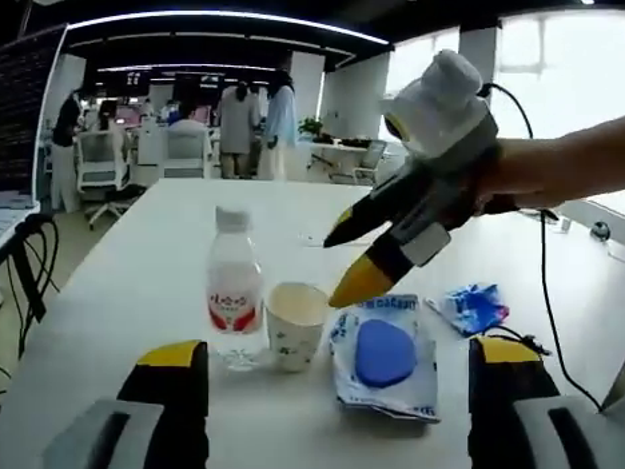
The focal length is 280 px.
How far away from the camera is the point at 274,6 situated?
3.244 metres

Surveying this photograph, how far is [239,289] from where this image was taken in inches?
9.04

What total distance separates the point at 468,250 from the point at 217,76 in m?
3.300

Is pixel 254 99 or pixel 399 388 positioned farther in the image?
pixel 254 99

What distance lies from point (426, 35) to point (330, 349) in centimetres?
474.5

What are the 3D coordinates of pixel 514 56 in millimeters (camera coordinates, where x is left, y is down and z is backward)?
(-2152, -1916, -1992)

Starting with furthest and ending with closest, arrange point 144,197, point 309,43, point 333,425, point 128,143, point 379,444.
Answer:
point 309,43, point 128,143, point 144,197, point 333,425, point 379,444

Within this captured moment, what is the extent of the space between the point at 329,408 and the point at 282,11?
480.9 centimetres

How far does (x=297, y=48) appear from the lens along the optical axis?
5226 mm

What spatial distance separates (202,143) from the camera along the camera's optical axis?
7.861 feet

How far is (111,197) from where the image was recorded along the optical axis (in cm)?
224.1

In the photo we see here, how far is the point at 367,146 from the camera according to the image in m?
3.684

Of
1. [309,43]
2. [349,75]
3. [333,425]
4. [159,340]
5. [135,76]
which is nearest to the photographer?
[333,425]

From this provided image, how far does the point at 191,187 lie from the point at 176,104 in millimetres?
2278

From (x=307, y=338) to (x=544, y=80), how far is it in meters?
3.120

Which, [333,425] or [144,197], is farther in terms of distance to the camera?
[144,197]

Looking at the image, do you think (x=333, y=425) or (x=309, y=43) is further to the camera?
(x=309, y=43)

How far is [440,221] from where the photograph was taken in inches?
6.84

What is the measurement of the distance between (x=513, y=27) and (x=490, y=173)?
3.501 m

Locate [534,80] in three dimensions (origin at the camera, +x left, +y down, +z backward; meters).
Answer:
(-2.202, -1.529, -1.839)

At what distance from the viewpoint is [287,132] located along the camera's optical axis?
2.468m

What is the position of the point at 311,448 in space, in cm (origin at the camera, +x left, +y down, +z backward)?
(0.6, 18.9, -19.6)

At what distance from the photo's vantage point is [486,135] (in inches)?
6.25
